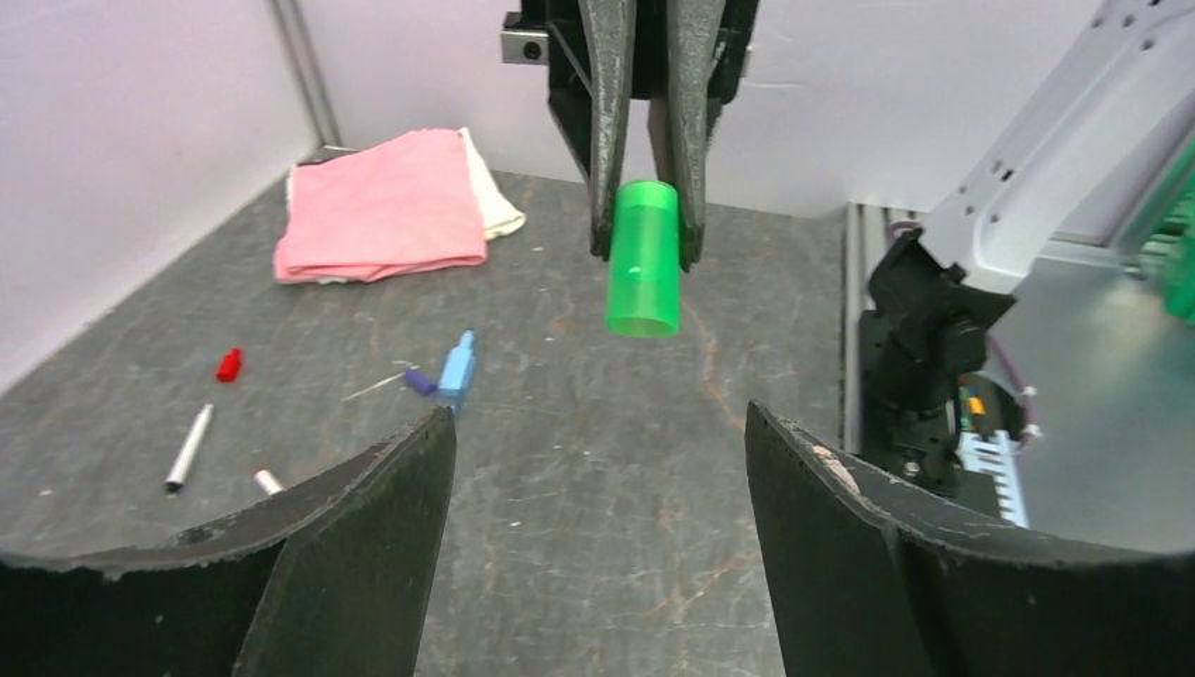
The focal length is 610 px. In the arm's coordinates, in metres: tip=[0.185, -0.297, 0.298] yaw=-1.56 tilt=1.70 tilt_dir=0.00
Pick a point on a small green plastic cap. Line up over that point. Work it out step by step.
Small green plastic cap: at (644, 246)
Where the gripper would land: (599, 416)
Error right in the picture ≈ 0.012 m
Error up in the picture ≈ 0.012 m
Picture right, in the arm's axes = (cos(yaw), sin(yaw)) = (cos(-1.56), sin(-1.56)) = (0.011, -1.000)
Picture up, in the arm's axes = (-sin(yaw), cos(yaw)) = (1.000, 0.011)
Move = error right · picture right + error up · picture up = 0.012 · (0.011, -1.000) + 0.012 · (1.000, 0.011) = (0.012, -0.012) m
New position = tip + move = (0.185, -0.297) + (0.012, -0.012) = (0.197, -0.309) m
Length of the move = √(0.012² + (-0.012)²) = 0.017 m
Lined up before the move (within 0.02 m)? 0.017 < 0.02, so yes
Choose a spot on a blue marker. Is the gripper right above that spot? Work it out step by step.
Blue marker: at (458, 366)
Where the gripper would land: (599, 416)
Error right in the picture ≈ -0.132 m
Error up in the picture ≈ 0.281 m
Picture right, in the arm's axes = (cos(yaw), sin(yaw)) = (cos(-1.56), sin(-1.56)) = (0.011, -1.000)
Picture up, in the arm's axes = (-sin(yaw), cos(yaw)) = (1.000, 0.011)
Move = error right · picture right + error up · picture up = -0.132 · (0.011, -1.000) + 0.281 · (1.000, 0.011) = (0.280, 0.135) m
New position = tip + move = (0.185, -0.297) + (0.280, 0.135) = (0.465, -0.162) m
Length of the move = √(0.280² + 0.135²) = 0.311 m
Lined up (within 0.02 m)? 0.311 ≥ 0.02, so no
